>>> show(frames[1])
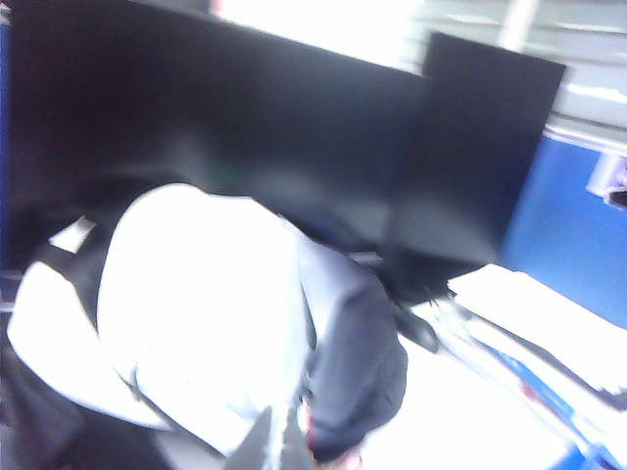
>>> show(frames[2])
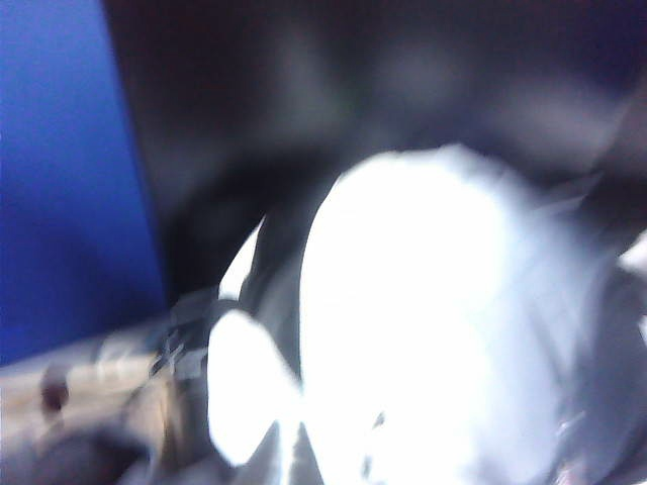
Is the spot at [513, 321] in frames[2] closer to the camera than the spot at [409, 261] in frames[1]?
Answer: Yes
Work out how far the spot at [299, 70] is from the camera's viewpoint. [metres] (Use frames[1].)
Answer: 0.641 metres
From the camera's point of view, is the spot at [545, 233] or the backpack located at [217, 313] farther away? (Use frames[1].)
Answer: The spot at [545, 233]
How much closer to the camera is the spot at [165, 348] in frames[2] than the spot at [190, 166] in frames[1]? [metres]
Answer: 0.144 metres
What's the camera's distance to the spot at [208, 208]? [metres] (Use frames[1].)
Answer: 0.570 metres
